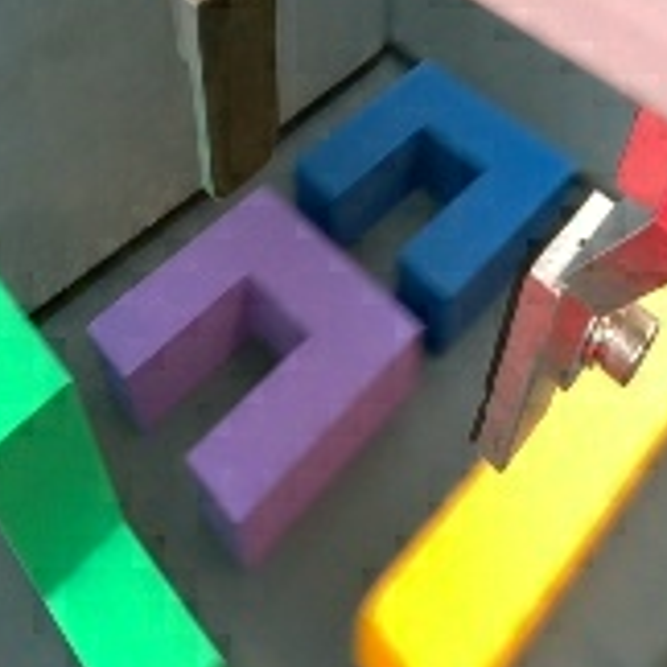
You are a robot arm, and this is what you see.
How much more distant from the viewpoint is pixel column 150, row 549 than pixel column 100, row 512?
0.054 m

Could you estimate how far pixel column 72, row 516 is from the camera?
0.186 m

Depth ordering question: pixel column 92, row 545 in front of pixel column 529, row 356 relative to the camera? Reply YES or NO.
NO

Please tell me the depth of pixel column 96, row 174 as seen from the camera.
0.320 m

depth of pixel column 6, row 438
0.157 m

What is the Euclidean distance between pixel column 150, row 549 and pixel column 92, row 545?
0.053 m

